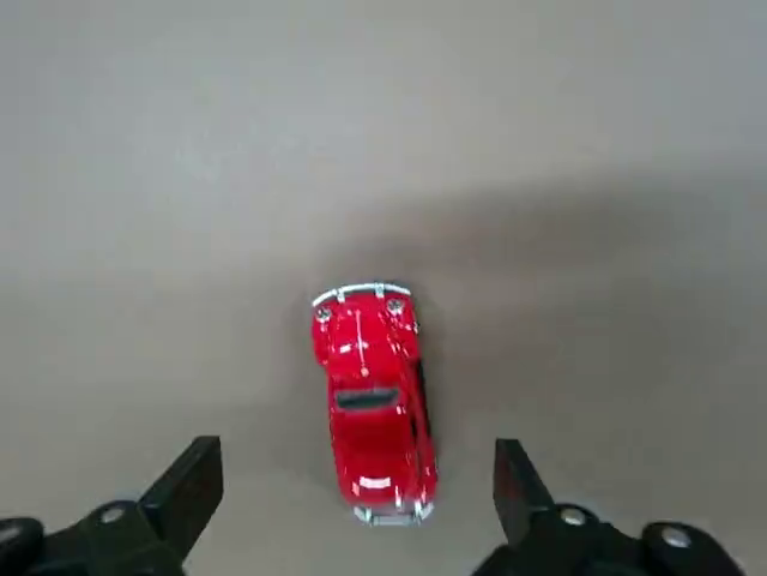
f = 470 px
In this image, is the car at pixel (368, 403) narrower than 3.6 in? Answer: yes
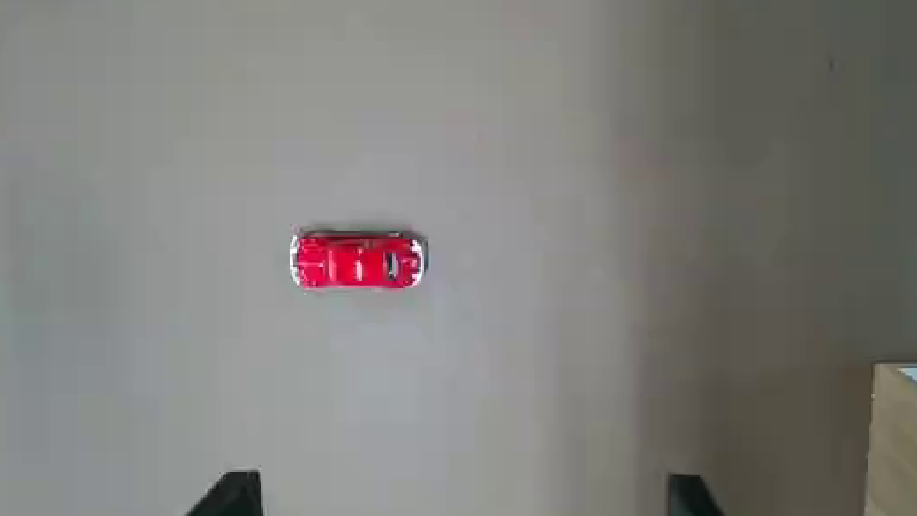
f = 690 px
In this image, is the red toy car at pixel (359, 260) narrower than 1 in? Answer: no
